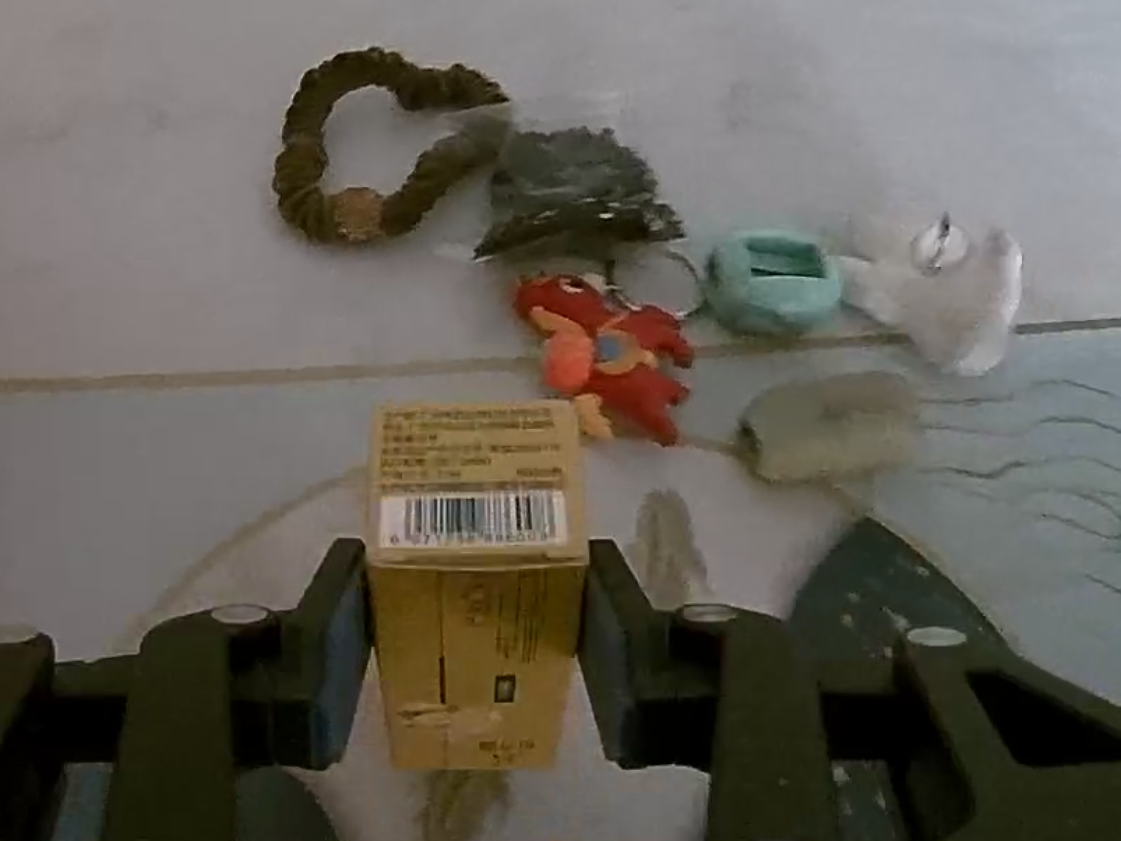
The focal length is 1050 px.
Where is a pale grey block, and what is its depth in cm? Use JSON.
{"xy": [827, 447], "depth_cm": 24.5}
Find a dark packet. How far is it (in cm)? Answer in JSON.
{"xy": [575, 196], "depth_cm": 26.4}
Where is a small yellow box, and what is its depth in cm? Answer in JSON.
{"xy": [478, 573], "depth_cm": 12.6}
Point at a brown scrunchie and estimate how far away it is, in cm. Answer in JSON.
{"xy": [366, 161], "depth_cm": 29.6}
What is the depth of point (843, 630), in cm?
22.9
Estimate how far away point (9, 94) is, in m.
0.300
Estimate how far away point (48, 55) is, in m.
0.312
